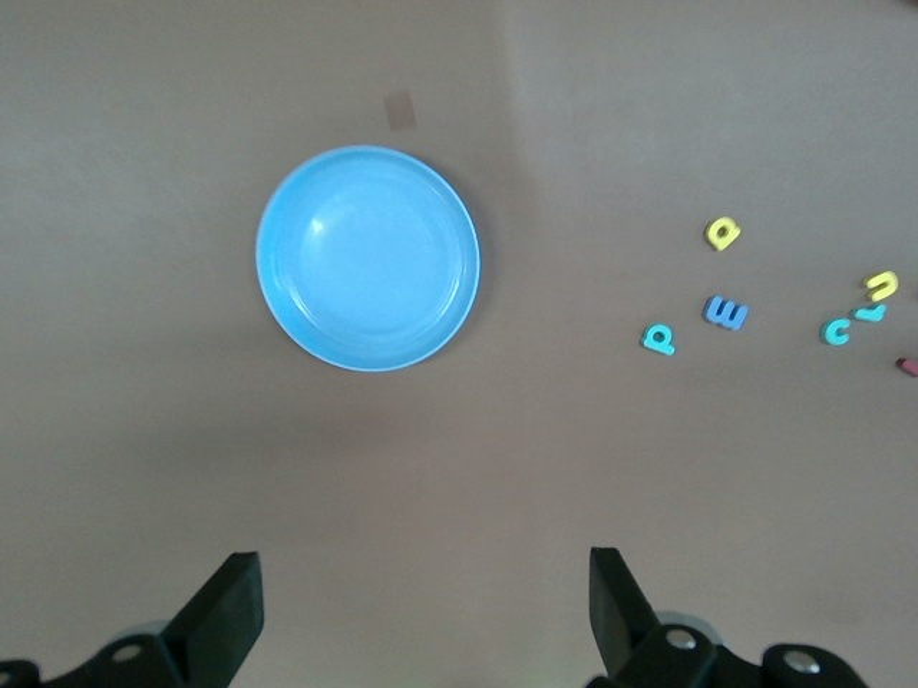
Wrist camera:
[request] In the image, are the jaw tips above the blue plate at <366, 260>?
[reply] No
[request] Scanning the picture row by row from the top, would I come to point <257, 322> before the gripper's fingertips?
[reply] Yes
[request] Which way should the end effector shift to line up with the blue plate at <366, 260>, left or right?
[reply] Left
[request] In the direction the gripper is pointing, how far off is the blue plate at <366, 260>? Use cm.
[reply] 35.7 cm
